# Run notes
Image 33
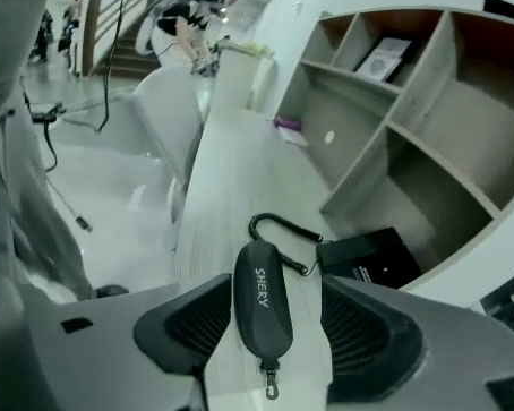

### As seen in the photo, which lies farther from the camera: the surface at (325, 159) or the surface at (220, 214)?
Looks like the surface at (325, 159).

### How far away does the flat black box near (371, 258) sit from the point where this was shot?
Roughly 11.2 inches.

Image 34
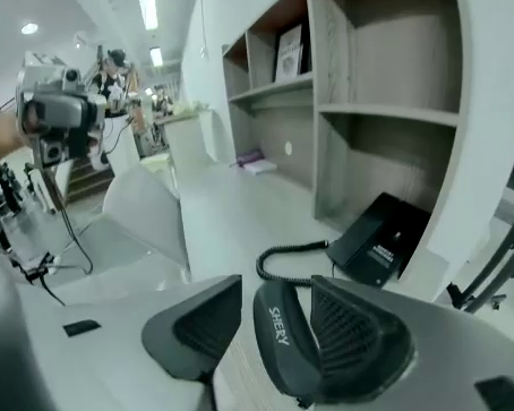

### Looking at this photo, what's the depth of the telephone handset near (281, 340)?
Its depth is about 3.3 inches.

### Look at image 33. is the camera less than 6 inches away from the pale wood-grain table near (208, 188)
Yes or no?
No.

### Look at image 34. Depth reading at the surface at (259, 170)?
The camera is 31.1 inches from the surface at (259, 170).

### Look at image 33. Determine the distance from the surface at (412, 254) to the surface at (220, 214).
Around 16.6 inches, point to point.

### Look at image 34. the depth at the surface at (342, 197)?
The camera is 17.9 inches from the surface at (342, 197).

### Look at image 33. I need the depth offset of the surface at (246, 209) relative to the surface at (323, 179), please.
Looks like -8.5 inches.

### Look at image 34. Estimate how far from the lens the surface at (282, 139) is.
I'd estimate 27.0 inches.

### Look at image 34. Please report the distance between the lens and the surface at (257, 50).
About 17.6 inches from the camera.

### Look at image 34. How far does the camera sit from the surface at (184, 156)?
About 53.4 inches.

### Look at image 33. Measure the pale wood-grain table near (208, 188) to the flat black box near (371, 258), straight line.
I'd say 14.4 inches.

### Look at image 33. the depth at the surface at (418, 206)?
11.1 inches or so.

